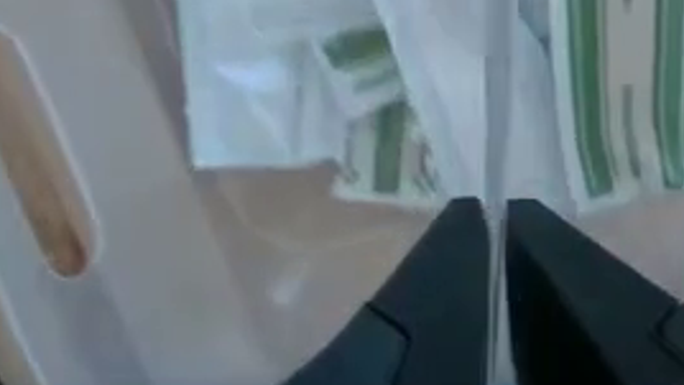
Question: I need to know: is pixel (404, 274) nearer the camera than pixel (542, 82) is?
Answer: Yes

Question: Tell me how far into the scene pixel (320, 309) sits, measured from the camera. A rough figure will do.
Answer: It's roughly 0.25 m from the lens.

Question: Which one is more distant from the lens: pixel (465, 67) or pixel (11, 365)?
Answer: Pixel (11, 365) is the farther one.

